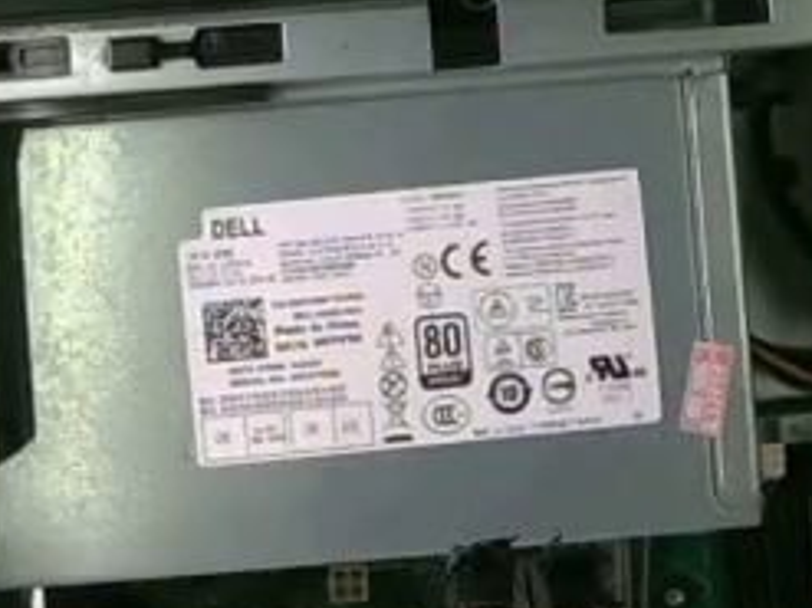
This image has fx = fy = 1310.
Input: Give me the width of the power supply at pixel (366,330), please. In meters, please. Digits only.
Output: 0.076
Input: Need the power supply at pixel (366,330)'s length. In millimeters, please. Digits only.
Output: 117
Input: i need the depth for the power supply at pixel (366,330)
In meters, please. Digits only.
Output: 0.215
